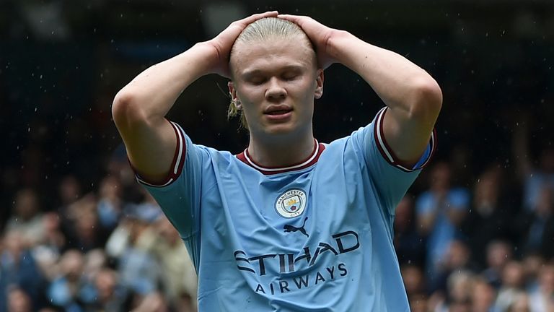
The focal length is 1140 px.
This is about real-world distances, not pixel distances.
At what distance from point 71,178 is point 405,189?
10588mm

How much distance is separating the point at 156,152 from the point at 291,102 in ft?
1.77

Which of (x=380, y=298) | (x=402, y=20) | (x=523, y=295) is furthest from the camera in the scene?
(x=402, y=20)

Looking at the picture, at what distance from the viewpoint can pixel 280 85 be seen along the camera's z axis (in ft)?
14.2

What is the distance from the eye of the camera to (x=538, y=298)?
10.6 meters

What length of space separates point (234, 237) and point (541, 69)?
37.4 ft

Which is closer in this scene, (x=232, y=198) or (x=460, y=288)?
(x=232, y=198)

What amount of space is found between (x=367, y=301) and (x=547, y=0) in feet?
37.3

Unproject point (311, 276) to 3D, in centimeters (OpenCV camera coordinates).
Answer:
(12, 44, 414)

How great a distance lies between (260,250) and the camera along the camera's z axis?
4.21 metres

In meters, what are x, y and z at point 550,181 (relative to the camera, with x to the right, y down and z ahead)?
(3.10, 0.29, 12.92)

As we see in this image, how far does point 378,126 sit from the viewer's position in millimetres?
4305

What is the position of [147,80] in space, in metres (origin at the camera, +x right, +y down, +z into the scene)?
(-0.49, -0.29, 4.35)

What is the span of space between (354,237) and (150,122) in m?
0.87

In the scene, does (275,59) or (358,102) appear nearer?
(275,59)

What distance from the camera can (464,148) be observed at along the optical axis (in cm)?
1431

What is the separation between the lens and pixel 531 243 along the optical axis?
12000 mm

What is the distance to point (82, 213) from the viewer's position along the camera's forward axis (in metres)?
13.2

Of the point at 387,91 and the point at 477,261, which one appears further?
the point at 477,261

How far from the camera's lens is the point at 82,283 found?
38.7ft

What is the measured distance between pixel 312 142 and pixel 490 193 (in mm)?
8576

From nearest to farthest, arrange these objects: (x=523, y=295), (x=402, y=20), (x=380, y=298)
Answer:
(x=380, y=298) → (x=523, y=295) → (x=402, y=20)

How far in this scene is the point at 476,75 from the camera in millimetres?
15156
